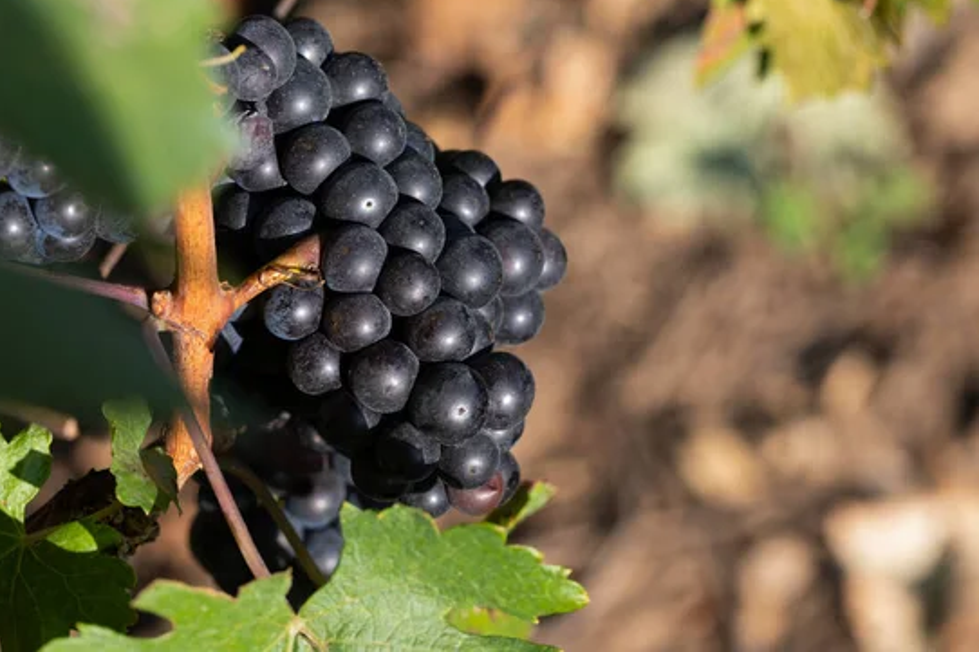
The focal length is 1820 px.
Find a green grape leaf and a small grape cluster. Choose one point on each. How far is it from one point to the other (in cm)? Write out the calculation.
Green grape leaf: pixel (138, 461), depth: about 31.3 cm
Small grape cluster: pixel (382, 273), depth: about 32.0 cm
Difference across the image: about 5.3 cm
Depth difference = 32.0 - 31.3 = 0.7 cm
Distance = sqrt(difference across the image^2 + depth difference^2) = sqrt(5.3^2 + 0.7^2) = 5.3 cm
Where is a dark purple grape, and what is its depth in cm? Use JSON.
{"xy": [448, 401], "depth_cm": 31.8}
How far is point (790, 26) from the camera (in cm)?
43.3
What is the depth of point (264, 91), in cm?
31.3
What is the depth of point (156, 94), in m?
0.220
